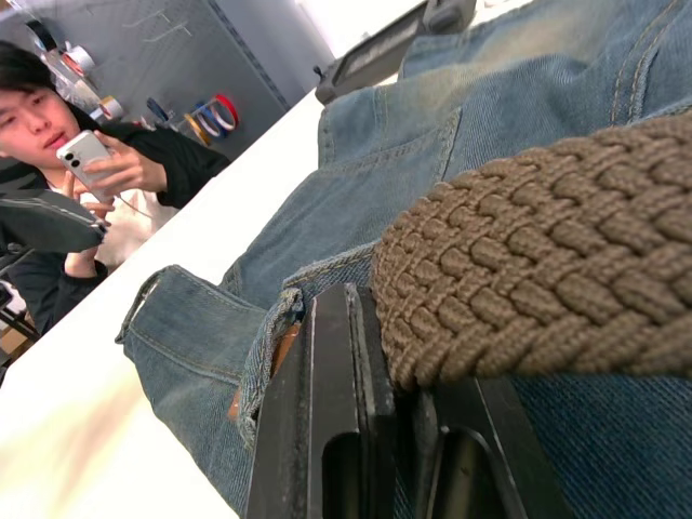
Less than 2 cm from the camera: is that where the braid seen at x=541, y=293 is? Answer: No
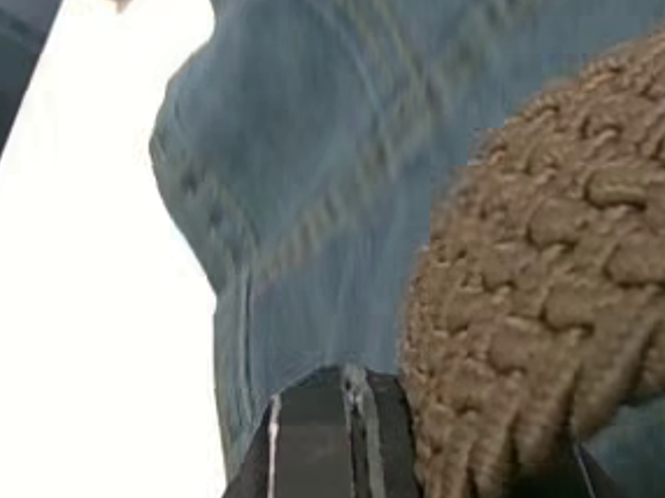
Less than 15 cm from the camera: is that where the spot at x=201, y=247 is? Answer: No
